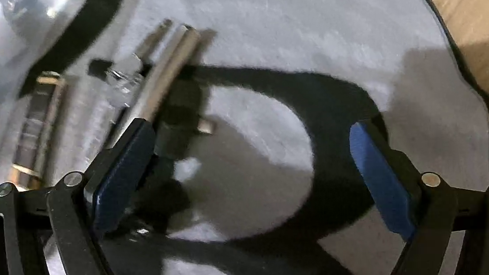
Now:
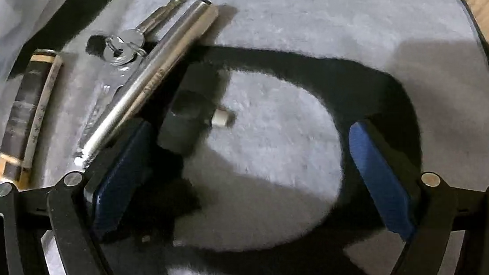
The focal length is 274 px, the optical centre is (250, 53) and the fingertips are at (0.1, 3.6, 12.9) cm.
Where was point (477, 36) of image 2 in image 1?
[448, 43]
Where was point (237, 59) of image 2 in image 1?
[219, 76]
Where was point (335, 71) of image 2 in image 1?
[307, 84]
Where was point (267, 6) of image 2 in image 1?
[246, 28]
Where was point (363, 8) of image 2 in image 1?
[336, 24]
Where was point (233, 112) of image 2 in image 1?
[216, 122]
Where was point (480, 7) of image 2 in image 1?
[450, 15]
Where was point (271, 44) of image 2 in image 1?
[249, 62]
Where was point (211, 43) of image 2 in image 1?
[197, 63]
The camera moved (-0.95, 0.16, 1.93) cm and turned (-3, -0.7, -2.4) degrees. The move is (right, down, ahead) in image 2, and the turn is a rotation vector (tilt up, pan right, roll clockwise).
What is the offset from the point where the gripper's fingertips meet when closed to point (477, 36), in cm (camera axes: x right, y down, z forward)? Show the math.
Match in image 1: (448, 43)
Lens distortion: too large to triangulate
Estimated depth: about 14.3 cm
Right of the camera: about 15.9 cm
Down from the camera: about -1.2 cm
Offset = (right, down, depth) - fingertips = (15.9, -1.2, 14.3) - (0.1, 3.6, 12.9) = (15.8, -4.8, 1.4) cm
Between the fingers? no
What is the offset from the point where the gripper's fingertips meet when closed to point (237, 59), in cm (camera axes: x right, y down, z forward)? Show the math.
Match in image 1: (219, 76)
Lens distortion: small
Corrected for the turn = (219, 76) rotated by (3, 0.7, 2.4) degrees = (222, 60)
Parallax in x = 222 - 237 = -15 px
Pixels from centre = 222 - 250 = -28 px
Depth = (focal length * move right - pixels from centre * move ahead) / parallax = (274 * (-0.95) - (-28) * 1.93) / (-15) = (-260.3 - (-54.04)) / (-15) = -206.26 / (-15) = 13.8 cm
Right of the camera = (x - centre x) * depth / focal length = (237 - 250) * 13.8 / 274 = -0.7 cm
Down from the camera = (y - centre y) * depth / focal length = (59 - 53) * 13.8 / 274 = 0.3 cm
Offset = (right, down, depth) - fingertips = (-0.7, 0.3, 13.8) - (0.1, 3.6, 12.9) = (-0.8, -3.3, 0.9) cm
Between the fingers? no
